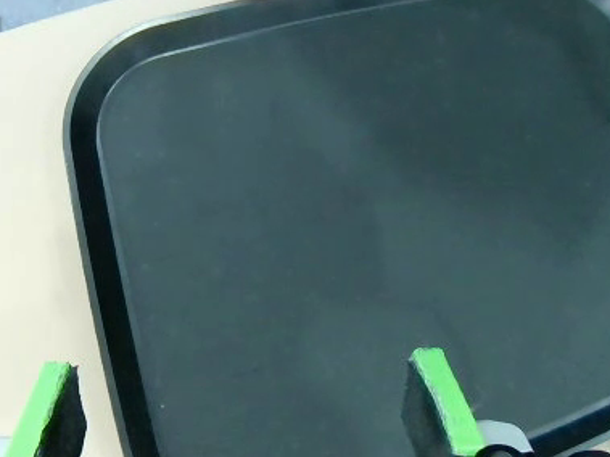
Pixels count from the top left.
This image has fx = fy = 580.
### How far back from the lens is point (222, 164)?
Roughly 278 mm from the viewpoint.

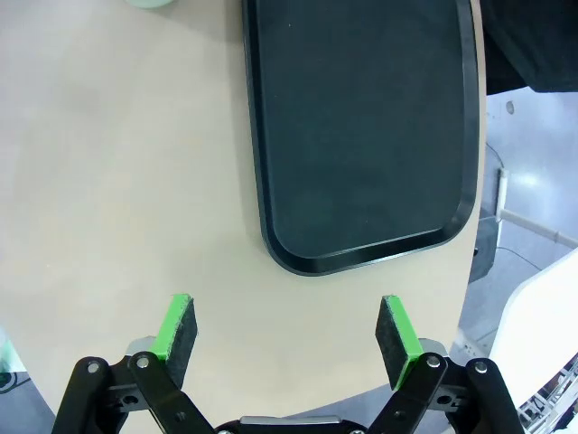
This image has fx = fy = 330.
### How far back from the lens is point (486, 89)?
Roughly 338 mm from the viewpoint.

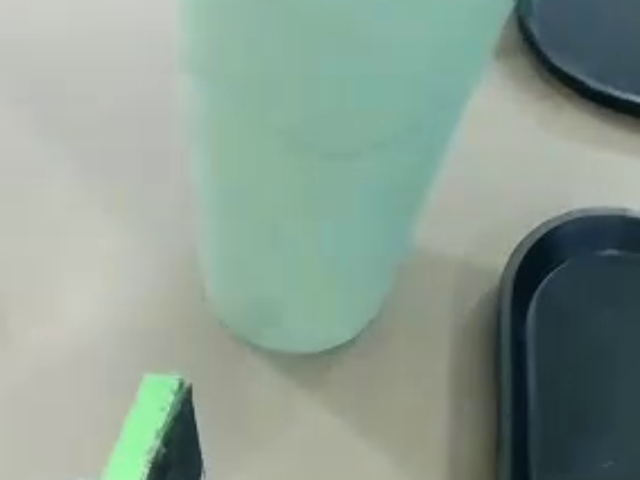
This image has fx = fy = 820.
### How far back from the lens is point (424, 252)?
Roughly 315 mm from the viewpoint.

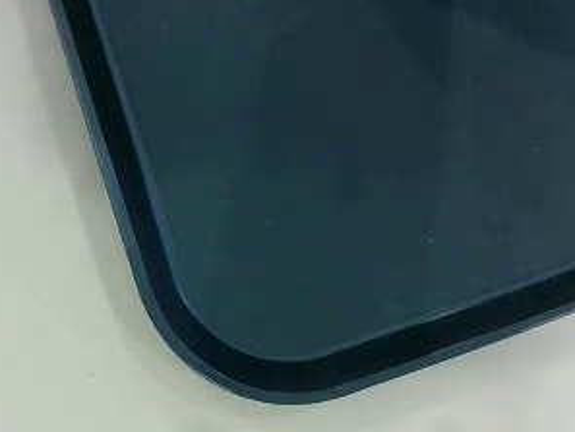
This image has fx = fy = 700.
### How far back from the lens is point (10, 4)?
Roughly 255 mm from the viewpoint.

